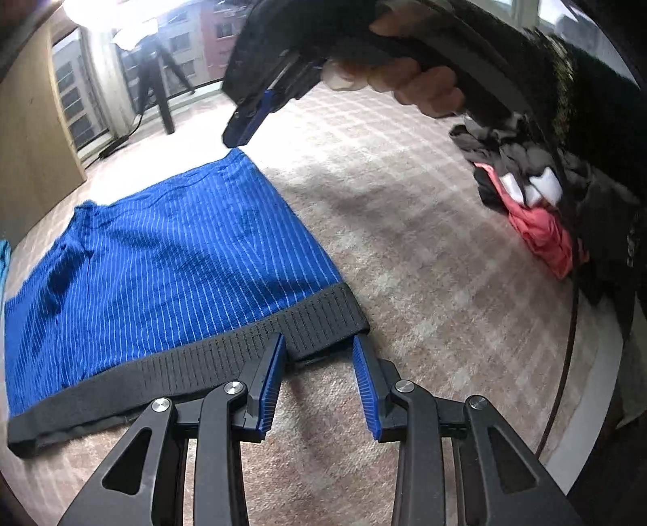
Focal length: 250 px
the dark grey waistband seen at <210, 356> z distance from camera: 12.5 centimetres
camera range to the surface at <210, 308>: 14.4 centimetres
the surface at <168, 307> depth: 14.3 centimetres
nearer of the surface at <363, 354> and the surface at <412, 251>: the surface at <363, 354>
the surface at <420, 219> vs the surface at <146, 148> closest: the surface at <420, 219>
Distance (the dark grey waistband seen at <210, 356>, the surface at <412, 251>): 15.2 centimetres
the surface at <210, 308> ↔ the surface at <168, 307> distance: 3.3 centimetres
